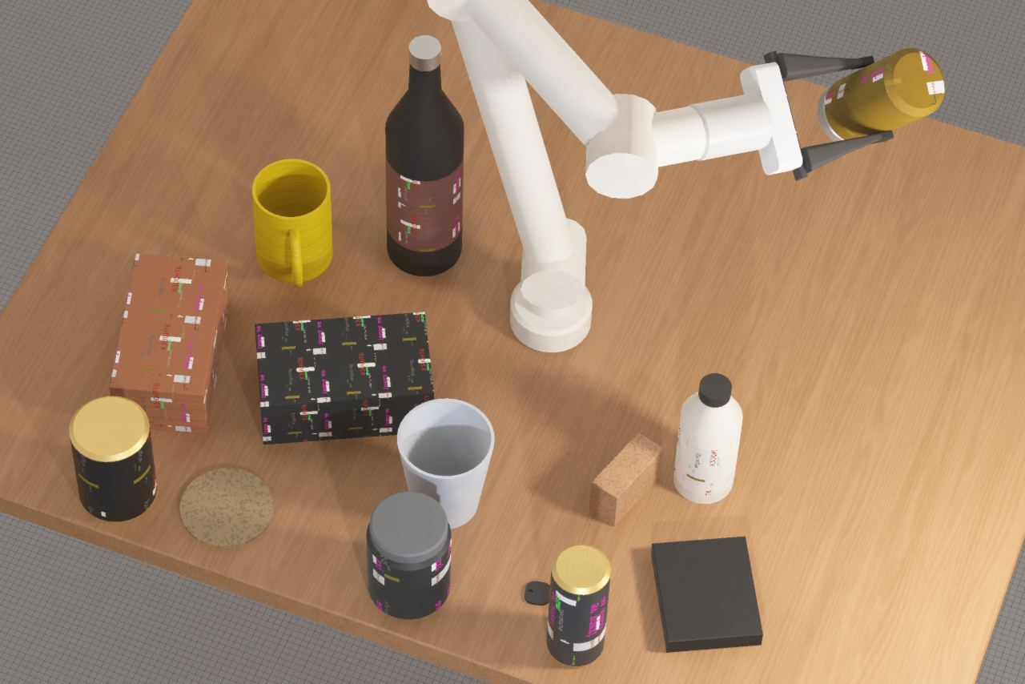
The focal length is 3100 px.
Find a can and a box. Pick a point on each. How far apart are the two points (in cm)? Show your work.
Can: at (578, 605), depth ≈ 275.2 cm
Box: at (626, 479), depth ≈ 290.9 cm
Difference in the image plane ≈ 11.5 cm
Depth difference = 290.9 − 275.2 = 15.7 cm
Total distance = √(difference in the image plane² + depth difference²) = √(11.5² + 15.7²) = 19.5 cm
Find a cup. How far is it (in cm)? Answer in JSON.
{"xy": [447, 455], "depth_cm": 294.2}
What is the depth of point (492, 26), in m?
2.657
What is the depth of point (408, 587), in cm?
281.7
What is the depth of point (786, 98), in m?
2.731
